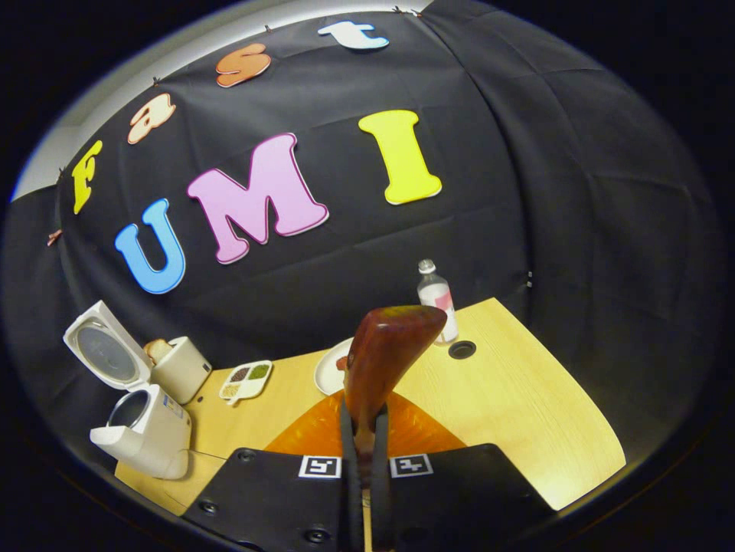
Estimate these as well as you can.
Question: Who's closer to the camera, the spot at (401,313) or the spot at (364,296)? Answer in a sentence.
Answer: Measured from the camera, the closer of the spot at (401,313) and the spot at (364,296) is the spot at (401,313).

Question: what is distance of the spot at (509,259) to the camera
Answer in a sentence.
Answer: The distance from the camera to the spot at (509,259) is 28.3 in.

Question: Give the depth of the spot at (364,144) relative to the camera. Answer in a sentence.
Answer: Seen from the camera, the spot at (364,144) lies at a depth of 22.0 in.

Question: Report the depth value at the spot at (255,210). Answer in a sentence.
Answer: Relative to the camera, the spot at (255,210) sits at a depth of 23.3 in.

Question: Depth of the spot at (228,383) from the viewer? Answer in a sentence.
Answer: From the lens, the spot at (228,383) is about 21.4 in away.

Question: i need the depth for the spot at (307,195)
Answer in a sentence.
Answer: In camera coordinates, the spot at (307,195) has a depth of 23.3 in.

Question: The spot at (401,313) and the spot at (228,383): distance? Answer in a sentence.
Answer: Between the spot at (401,313) and the spot at (228,383), the distance is 26.9 in.

